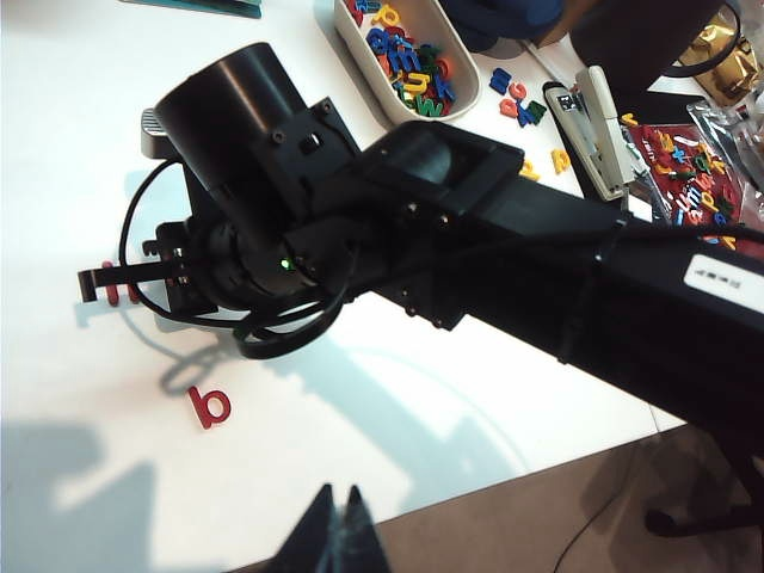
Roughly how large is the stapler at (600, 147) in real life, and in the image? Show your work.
Real span ≈ 14.6 cm
Edge pixels: (576, 90), (621, 197)
Span in pixels = √((621 - 576)² + (197 - 90)²) = 116 px
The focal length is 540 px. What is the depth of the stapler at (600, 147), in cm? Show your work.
Distance = focal length · real span / span in pixels = 540 · 14.6 / 116 = 68.0 cm
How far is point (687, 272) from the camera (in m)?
0.17
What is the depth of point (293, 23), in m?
0.56
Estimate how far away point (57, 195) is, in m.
0.40
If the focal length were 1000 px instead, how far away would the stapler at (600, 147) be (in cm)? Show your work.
Distance = focal length · real span / span in pixels = 1000 · 14.6 / 116 = 125.9 cm
